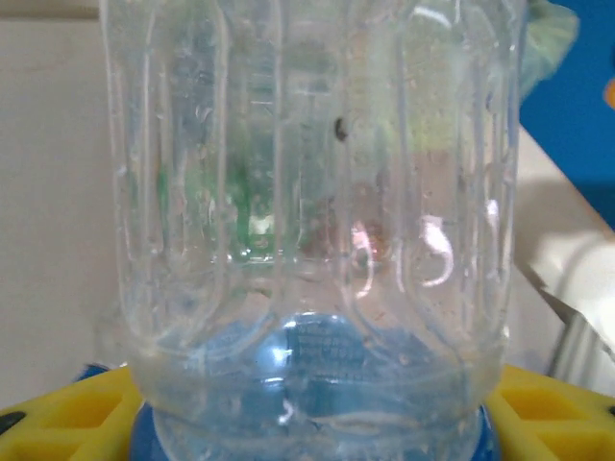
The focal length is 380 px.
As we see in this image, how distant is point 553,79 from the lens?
57.8cm

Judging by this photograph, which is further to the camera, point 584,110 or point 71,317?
point 584,110

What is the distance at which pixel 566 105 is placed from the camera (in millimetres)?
578

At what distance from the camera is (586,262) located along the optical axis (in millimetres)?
635

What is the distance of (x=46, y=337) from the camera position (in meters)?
0.271

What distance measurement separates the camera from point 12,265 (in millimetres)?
283

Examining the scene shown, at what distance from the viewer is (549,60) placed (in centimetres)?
25.9

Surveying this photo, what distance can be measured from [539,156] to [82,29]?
2.248ft

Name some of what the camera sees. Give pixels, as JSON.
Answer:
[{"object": "clear ribbed plastic bottle", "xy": [312, 192]}]

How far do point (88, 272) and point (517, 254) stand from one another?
2.259 ft

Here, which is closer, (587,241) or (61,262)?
(61,262)

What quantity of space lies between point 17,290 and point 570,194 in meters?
0.738

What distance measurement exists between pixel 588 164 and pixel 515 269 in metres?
0.198

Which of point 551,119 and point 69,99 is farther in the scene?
point 551,119

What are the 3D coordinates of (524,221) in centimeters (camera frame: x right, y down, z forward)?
(39.1, -1.6, 67.9)

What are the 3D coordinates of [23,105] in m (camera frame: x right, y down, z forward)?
(-0.267, -0.117, 0.351)

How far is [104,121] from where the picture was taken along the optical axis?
384 millimetres

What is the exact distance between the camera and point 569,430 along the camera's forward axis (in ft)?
0.189
